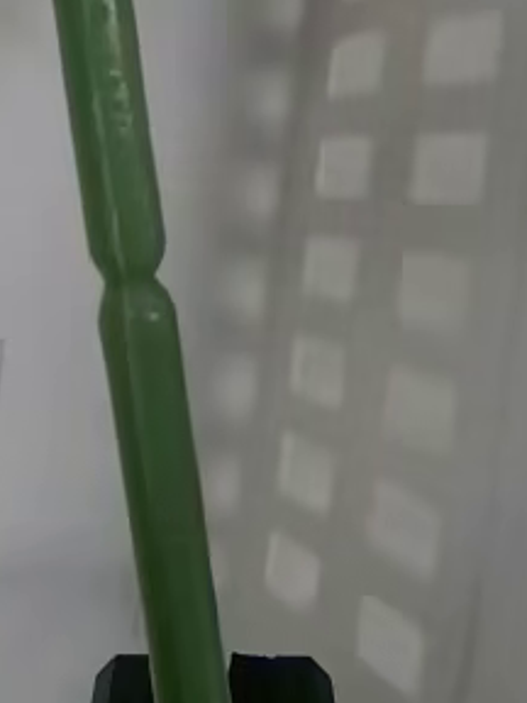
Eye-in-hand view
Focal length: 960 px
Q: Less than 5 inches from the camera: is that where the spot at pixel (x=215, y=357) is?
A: no
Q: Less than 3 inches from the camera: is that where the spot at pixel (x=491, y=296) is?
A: no
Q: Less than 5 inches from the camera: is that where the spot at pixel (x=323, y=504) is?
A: no
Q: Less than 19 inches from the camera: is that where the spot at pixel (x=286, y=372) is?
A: yes
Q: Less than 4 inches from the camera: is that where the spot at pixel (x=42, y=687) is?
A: no
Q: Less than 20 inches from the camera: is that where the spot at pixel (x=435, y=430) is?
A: yes
